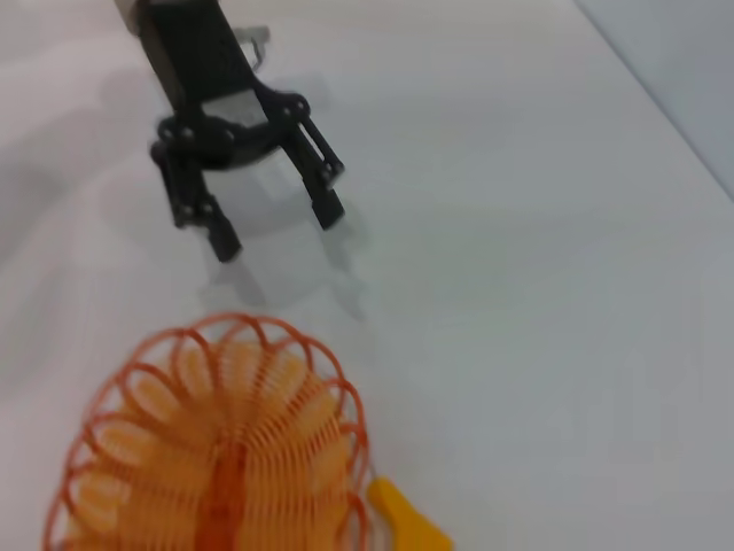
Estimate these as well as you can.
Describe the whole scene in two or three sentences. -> A black two-fingered gripper reaches in from the upper left over a mostly empty white surface. Below it is a woven orange and tan basket with a looped rim and a reddish-orange item inside. A yellow object, only partly in view, lies beside the basket at the bottom of the photo.
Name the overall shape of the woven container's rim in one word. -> Oval
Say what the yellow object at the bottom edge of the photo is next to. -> The woven basket
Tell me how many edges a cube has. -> 12 edges
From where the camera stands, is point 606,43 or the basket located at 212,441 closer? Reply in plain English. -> The basket located at 212,441 is closer to the camera.
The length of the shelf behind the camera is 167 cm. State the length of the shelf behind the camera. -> 167 cm
